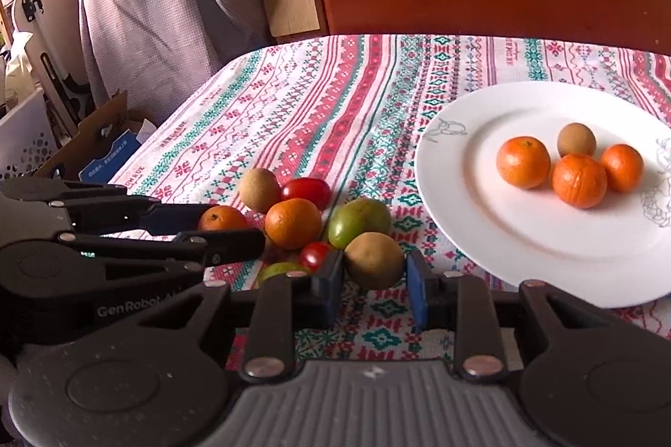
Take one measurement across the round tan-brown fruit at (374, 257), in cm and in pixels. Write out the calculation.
Actual size ≈ 2.2 cm
Opposite edges: (374, 232), (374, 290)
Apparent size = 290 - 232 = 58 px
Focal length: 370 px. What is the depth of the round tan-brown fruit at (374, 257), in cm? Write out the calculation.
Depth = focal length × actual size / apparent size = 370 × 2.2 / 58 = 14.0 cm
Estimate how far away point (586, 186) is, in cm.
17.9
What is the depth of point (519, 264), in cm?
16.3
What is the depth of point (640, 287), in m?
0.137
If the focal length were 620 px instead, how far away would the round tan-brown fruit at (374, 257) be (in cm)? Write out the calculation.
Depth = focal length × actual size / apparent size = 620 × 2.2 / 58 = 23.5 cm
